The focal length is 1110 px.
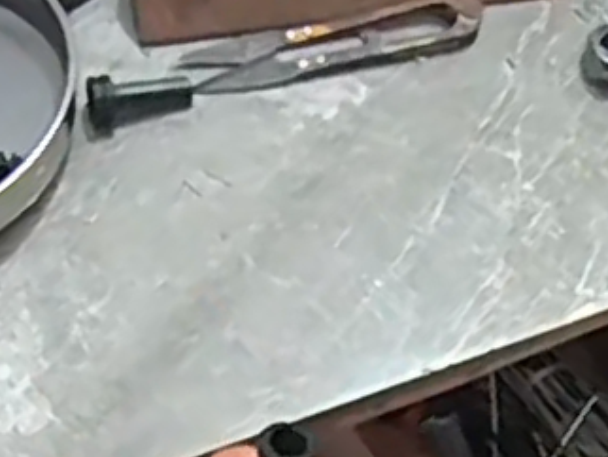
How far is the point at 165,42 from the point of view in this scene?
44.4 cm

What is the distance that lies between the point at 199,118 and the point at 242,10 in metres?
0.053

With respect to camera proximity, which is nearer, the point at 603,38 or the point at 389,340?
the point at 389,340

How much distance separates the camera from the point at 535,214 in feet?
1.309

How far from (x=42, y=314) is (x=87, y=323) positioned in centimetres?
1.6

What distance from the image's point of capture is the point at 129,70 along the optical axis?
0.434 m

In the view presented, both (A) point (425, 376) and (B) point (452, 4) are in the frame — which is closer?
(A) point (425, 376)

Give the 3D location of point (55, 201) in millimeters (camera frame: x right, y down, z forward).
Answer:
(-88, -10, 397)

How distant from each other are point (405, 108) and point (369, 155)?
0.027 metres

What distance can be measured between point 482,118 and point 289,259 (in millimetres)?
99

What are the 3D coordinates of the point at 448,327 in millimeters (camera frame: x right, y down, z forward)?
(48, 33, 371)

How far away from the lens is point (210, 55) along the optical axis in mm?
437

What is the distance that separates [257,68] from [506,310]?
138 millimetres

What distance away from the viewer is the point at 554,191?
1.332ft

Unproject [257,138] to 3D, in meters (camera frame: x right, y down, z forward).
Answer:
(-0.017, -0.033, 0.415)

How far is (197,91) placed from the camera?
1.401 ft

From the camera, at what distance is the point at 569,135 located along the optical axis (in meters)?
0.422

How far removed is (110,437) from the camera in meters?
0.343

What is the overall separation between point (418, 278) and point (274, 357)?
5.8 centimetres

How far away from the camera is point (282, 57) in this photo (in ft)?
1.430
